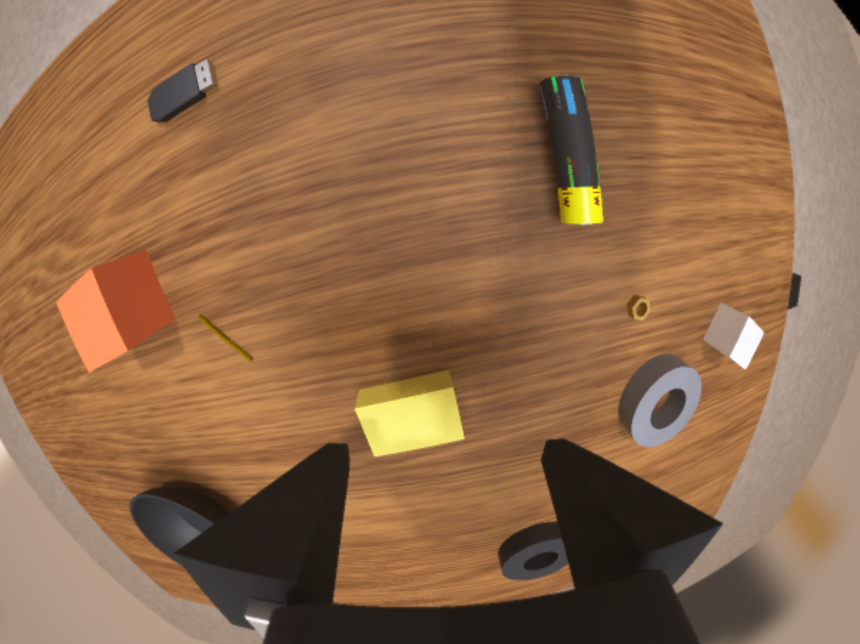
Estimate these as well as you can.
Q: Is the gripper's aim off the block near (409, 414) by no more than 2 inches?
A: yes
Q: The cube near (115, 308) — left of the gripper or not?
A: yes
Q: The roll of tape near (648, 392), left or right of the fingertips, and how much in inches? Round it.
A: right 5 inches
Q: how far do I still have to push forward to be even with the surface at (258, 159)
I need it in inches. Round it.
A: 3 inches
